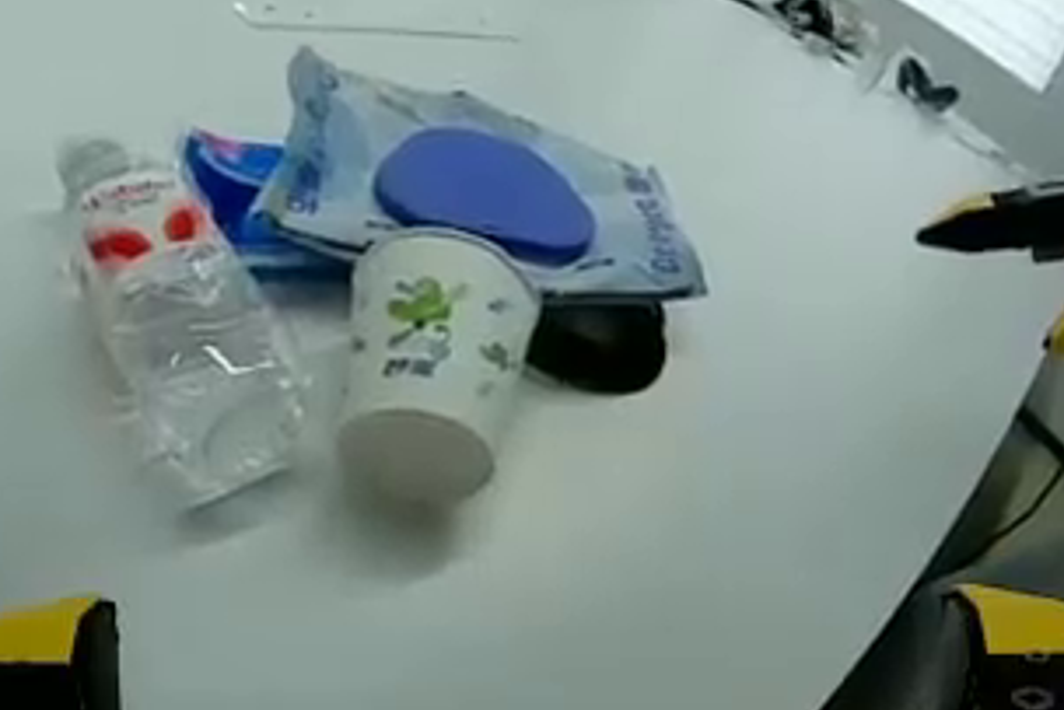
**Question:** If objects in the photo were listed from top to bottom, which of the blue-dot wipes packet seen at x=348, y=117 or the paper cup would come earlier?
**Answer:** the blue-dot wipes packet

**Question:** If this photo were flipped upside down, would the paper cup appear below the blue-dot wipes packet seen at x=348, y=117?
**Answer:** no

